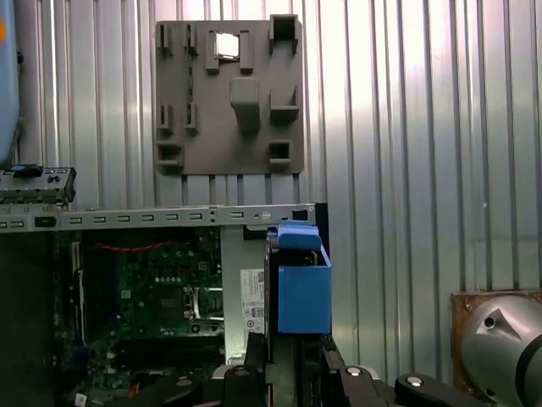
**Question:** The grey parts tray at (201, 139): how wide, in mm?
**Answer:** 203 mm

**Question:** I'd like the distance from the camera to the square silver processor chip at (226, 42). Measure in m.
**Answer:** 0.459 m

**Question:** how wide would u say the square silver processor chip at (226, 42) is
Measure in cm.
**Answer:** 3.2 cm

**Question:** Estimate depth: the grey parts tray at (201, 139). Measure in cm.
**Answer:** 46.8 cm

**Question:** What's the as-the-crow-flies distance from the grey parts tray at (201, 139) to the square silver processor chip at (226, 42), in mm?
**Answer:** 137 mm

